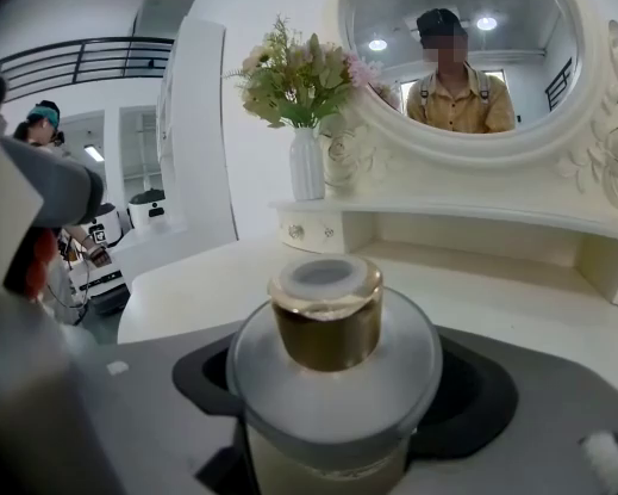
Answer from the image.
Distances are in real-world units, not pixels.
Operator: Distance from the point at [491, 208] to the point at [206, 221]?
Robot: Just about 98.8 cm.
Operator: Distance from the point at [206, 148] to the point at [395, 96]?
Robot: Just about 84.9 cm.
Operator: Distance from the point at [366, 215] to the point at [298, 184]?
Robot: Just about 13.1 cm.
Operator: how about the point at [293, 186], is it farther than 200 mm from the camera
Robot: Yes
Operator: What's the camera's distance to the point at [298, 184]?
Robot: 30.5 cm from the camera.
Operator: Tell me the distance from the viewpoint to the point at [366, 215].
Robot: 29.7 cm from the camera.
